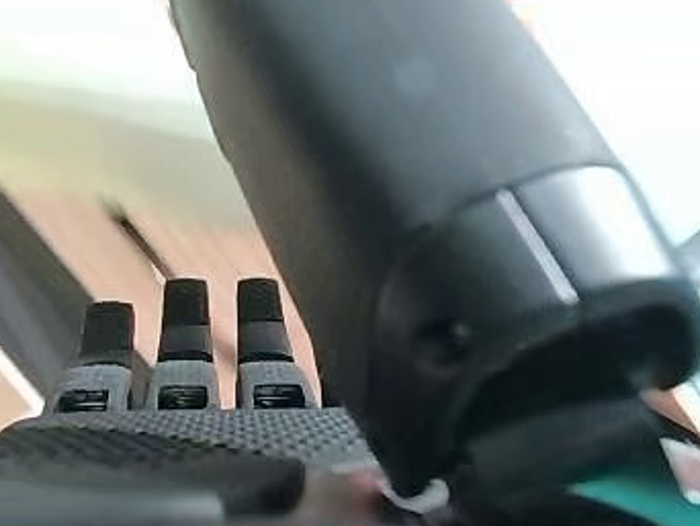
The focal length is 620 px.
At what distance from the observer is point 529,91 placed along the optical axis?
63 millimetres

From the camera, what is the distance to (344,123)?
0.06 meters

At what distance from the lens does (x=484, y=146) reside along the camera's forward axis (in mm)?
59

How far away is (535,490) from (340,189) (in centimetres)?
3.3

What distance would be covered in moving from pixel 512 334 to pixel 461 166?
1.5 centimetres

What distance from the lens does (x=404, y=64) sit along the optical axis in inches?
2.47

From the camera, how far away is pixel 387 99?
6.1 centimetres

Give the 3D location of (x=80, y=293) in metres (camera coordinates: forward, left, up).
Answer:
(0.363, 0.165, -0.019)

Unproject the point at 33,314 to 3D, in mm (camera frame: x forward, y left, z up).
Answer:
(371, 201, -33)

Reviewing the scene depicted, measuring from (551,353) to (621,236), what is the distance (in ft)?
0.04

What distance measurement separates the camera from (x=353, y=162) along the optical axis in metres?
0.06

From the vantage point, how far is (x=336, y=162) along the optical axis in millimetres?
61

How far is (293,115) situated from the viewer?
64 millimetres

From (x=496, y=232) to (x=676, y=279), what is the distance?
0.02 metres

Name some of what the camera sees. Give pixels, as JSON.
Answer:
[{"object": "cabbage", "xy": [23, 66]}]
